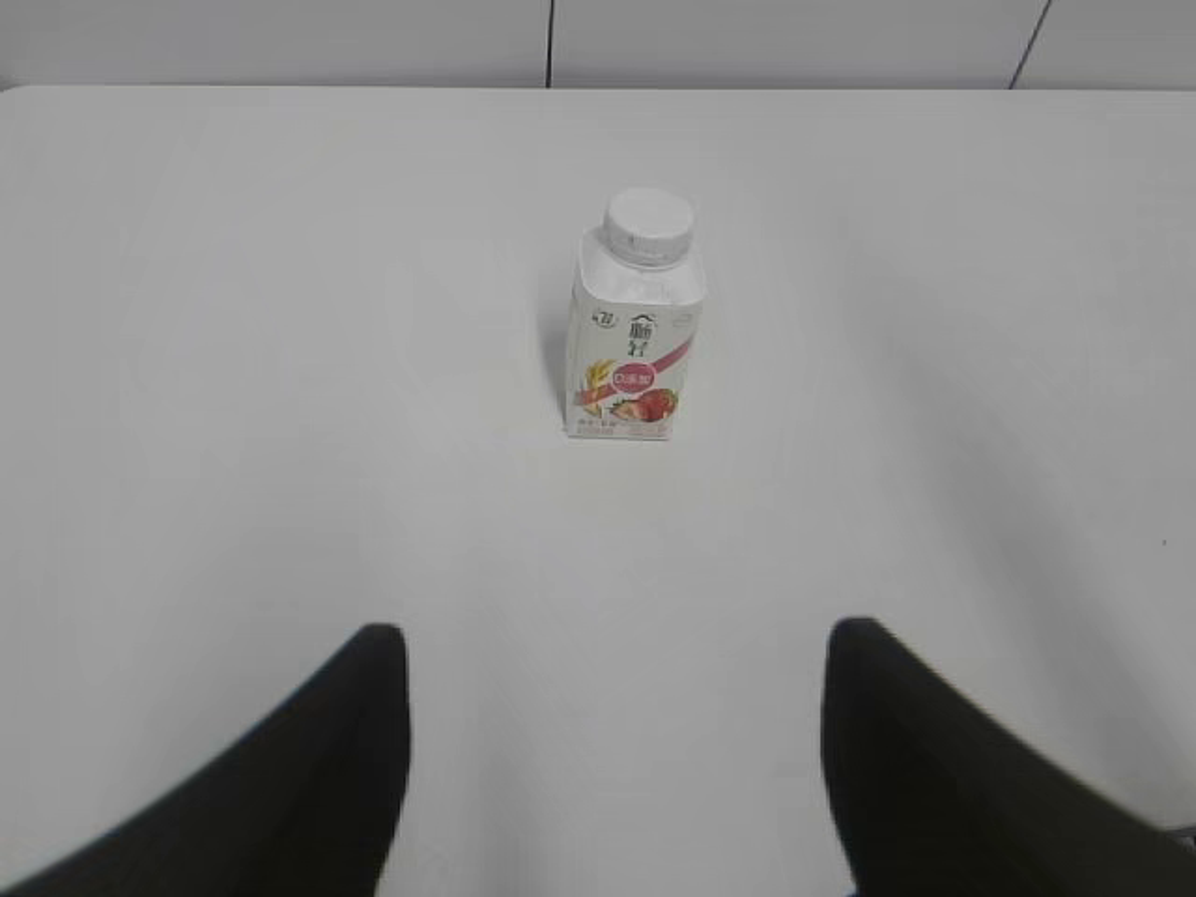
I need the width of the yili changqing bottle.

5.9 centimetres

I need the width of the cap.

3.9 centimetres

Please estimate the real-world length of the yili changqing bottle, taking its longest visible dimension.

12.4 centimetres

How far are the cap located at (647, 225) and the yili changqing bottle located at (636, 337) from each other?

5.0 centimetres

